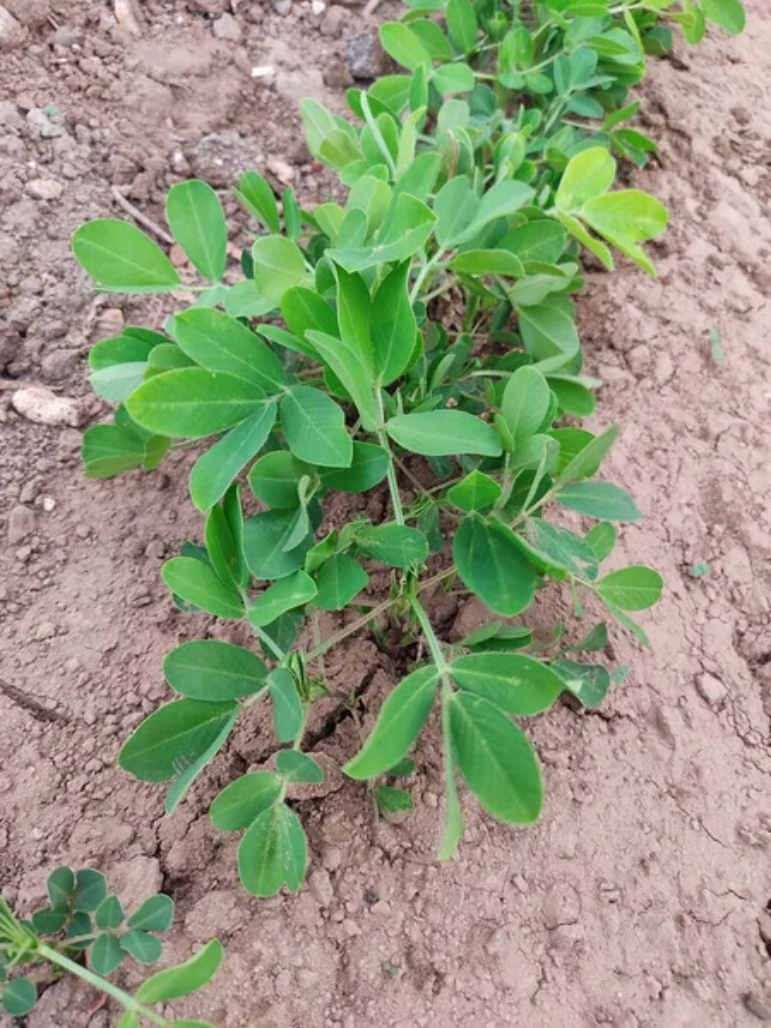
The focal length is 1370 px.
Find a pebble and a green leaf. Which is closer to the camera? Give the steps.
Pebble: at (48, 406), depth: about 57.9 cm
Green leaf: at (194, 403), depth: about 46.6 cm
Depths: 46.6 < 57.9
Closer: green leaf
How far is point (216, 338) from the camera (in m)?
0.479
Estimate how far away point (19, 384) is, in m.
0.586
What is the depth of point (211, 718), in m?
0.471
